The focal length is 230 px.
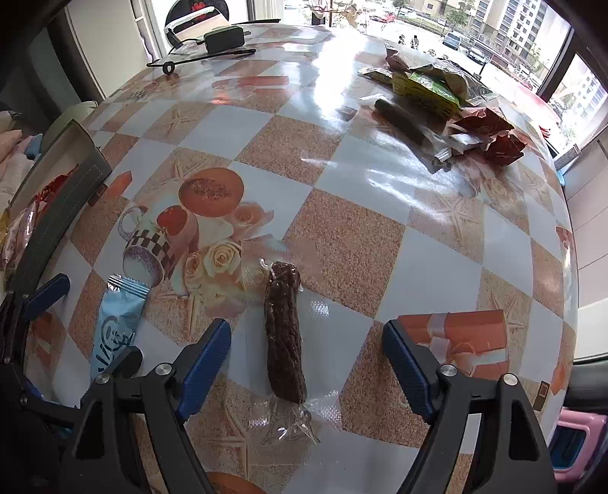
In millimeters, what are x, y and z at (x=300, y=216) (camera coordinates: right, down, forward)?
(-4, -27, 141)

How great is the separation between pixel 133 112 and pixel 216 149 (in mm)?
190

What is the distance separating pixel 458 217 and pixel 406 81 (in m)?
0.135

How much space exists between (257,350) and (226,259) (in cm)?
5.4

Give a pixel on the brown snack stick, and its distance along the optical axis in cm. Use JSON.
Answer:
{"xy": [284, 334], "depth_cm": 10.6}

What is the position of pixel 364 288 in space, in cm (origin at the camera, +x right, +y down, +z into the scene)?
(3.2, 1.6, 12.6)

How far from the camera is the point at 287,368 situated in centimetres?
10.3

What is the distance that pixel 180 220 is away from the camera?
13.9cm

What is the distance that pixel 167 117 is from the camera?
0.184m

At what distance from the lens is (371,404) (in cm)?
10.5

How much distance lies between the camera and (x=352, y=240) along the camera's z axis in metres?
0.136

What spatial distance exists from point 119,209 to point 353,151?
0.194m

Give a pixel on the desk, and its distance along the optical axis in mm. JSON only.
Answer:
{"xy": [380, 198], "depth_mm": 147}

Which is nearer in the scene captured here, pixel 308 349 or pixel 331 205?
pixel 308 349

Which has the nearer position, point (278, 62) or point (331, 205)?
point (331, 205)

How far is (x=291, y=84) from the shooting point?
7.84 inches

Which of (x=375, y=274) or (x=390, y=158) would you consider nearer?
(x=375, y=274)

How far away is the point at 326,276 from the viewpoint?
12.8 cm

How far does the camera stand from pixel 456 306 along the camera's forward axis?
12.3 centimetres
